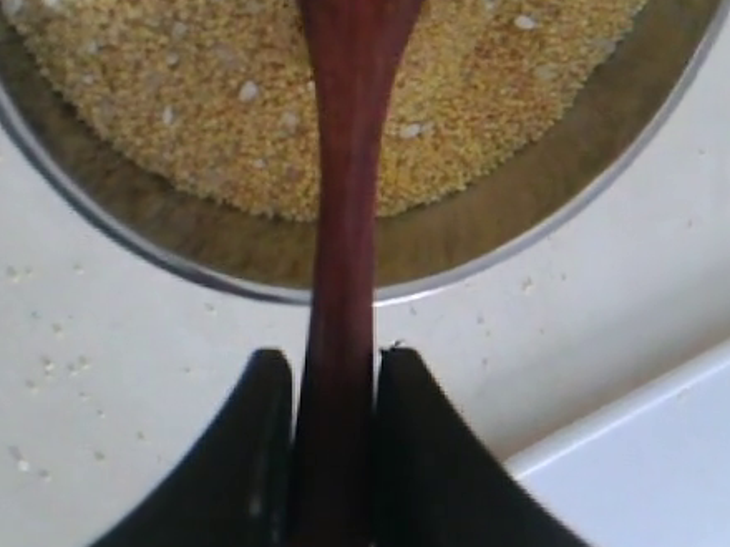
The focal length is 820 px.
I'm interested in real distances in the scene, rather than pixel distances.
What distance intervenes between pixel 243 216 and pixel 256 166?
1.0 centimetres

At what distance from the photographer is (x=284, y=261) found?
15.0 centimetres

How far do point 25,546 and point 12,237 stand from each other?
0.291 feet

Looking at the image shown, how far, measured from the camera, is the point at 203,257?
0.450 ft

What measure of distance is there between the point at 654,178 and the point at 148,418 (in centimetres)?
16.7

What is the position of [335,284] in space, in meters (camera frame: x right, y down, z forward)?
(-0.004, 0.001, 0.104)

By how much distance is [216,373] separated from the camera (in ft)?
0.732

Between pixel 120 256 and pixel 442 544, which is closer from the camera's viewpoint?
pixel 442 544

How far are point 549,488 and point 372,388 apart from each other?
21.4 cm

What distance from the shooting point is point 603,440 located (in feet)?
0.989

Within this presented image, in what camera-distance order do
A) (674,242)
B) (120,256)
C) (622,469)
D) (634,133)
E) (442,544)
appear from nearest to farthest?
(442,544) < (634,133) < (120,256) < (674,242) < (622,469)

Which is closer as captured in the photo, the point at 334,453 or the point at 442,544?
the point at 442,544

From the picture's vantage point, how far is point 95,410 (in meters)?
0.213

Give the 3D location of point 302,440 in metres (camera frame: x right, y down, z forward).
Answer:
(-0.008, 0.020, 0.103)

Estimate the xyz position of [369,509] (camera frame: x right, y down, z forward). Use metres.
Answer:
(0.000, 0.029, 0.104)

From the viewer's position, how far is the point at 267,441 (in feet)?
0.300

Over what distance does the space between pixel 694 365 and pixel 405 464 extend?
235 mm

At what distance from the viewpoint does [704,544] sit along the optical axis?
0.357 meters

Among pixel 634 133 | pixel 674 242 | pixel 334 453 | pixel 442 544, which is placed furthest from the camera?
pixel 674 242

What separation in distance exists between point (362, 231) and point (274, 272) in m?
0.044

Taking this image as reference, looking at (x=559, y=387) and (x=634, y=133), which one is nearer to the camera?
(x=634, y=133)

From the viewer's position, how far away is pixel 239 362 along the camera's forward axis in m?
0.225

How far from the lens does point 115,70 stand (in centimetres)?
13.4
